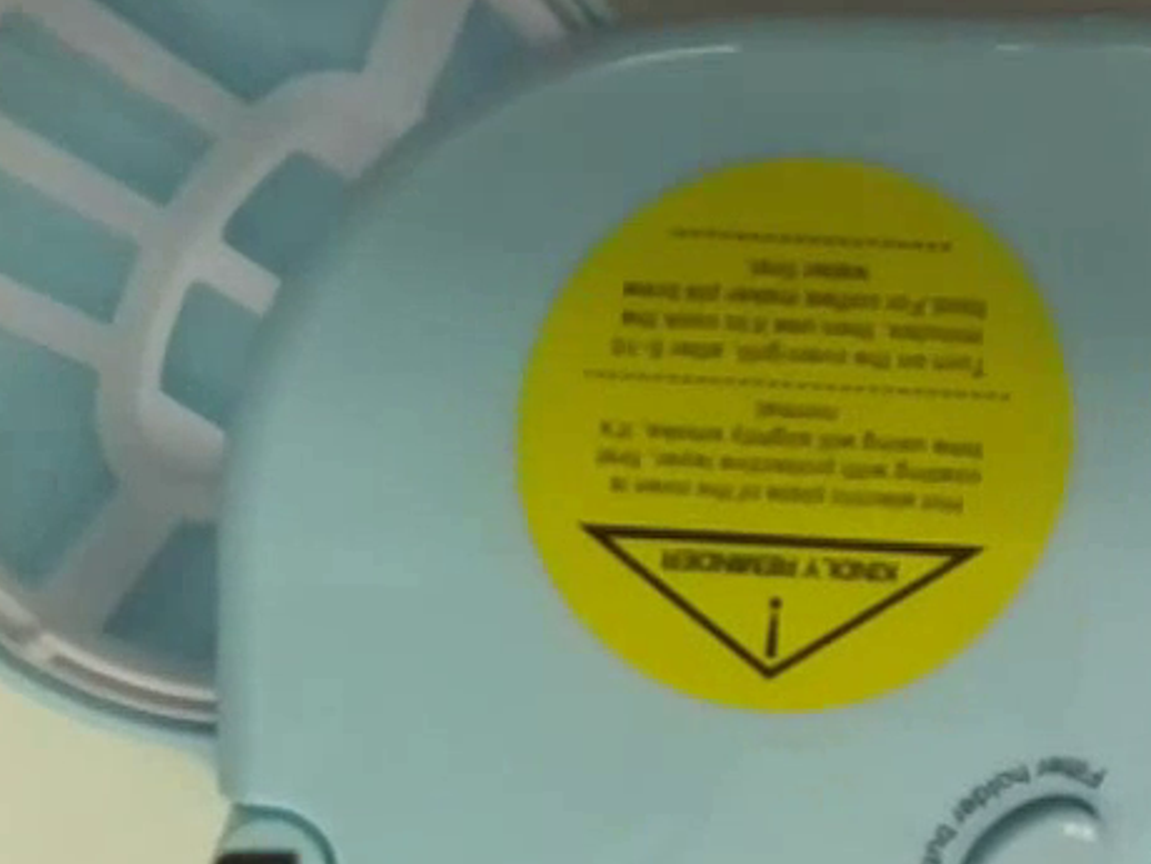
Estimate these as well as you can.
Question: Set the gripper width for the yellow sticker: how wide is it?
Answer: 2.6 inches

